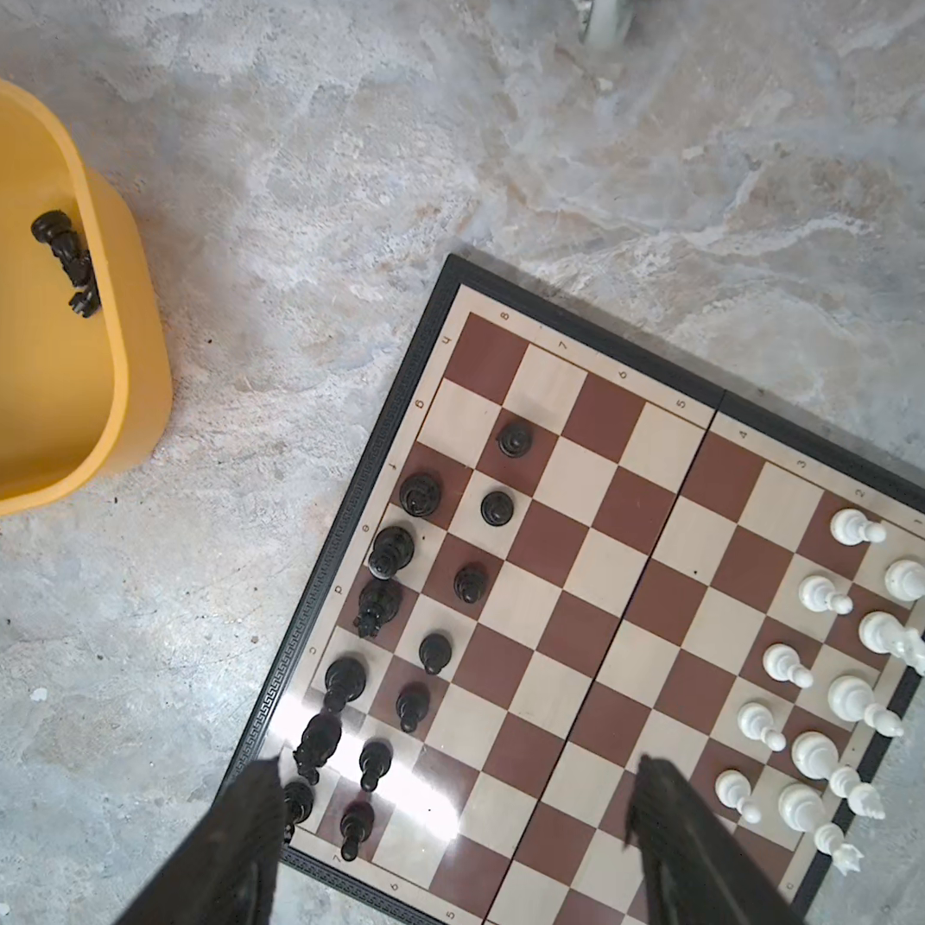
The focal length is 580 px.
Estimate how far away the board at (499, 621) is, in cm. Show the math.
Physical span ≈ 25.2 cm
Opposite edges: (328, 538), (794, 765)
Span in the image = √((794 − 328)² + (765 − 538)²) = 518 px
Depth = focal length × physical span / span in the image = 580 × 25.2 / 518 = 28.2 cm
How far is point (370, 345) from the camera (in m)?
0.297
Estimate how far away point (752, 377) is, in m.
0.295
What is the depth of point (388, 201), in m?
0.295
